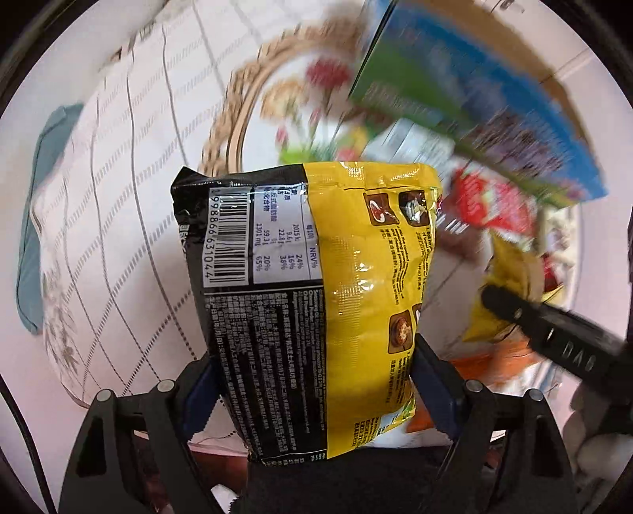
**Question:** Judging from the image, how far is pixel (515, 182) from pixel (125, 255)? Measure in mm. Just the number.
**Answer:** 424

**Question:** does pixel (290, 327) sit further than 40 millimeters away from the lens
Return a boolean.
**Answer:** True

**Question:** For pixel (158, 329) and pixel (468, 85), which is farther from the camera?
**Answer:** pixel (158, 329)

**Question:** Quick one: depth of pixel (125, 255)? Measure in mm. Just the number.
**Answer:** 188

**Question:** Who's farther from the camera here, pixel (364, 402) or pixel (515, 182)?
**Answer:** pixel (515, 182)

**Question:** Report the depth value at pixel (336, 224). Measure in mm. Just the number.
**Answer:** 85

